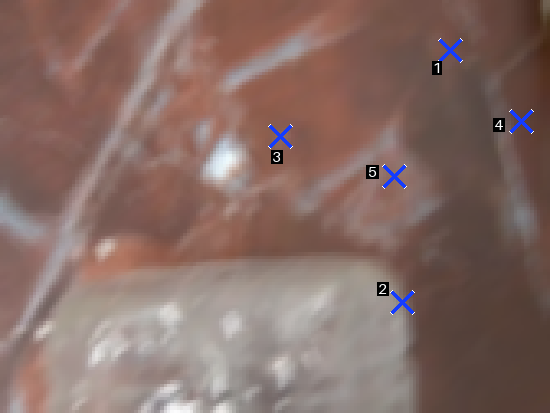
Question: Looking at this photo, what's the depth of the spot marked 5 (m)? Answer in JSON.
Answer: {"result_m": 0.141}

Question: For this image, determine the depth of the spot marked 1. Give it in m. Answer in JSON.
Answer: {"result_m": 0.146}

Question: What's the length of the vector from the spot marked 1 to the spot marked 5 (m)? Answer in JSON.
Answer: {"result_m": 0.034}

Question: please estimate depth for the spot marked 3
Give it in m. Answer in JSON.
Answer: {"result_m": 0.134}

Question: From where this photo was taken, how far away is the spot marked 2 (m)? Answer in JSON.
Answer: {"result_m": 0.141}

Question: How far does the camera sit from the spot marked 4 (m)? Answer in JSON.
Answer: {"result_m": 0.152}

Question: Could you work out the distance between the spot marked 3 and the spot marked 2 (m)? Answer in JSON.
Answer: {"result_m": 0.050}

